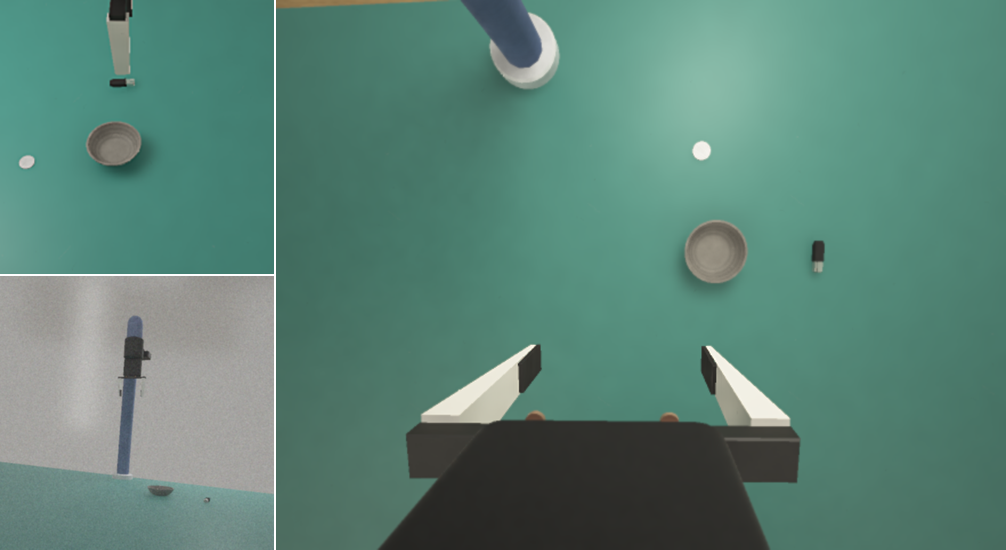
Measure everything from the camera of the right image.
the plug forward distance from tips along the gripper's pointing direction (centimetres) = 30.9
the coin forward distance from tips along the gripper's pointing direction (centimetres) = 32.2
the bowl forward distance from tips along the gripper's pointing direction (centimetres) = 31.7
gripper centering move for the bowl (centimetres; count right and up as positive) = [11.8, 3.6]
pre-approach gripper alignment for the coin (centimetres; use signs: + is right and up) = [9.5, 18.1]
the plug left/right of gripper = right
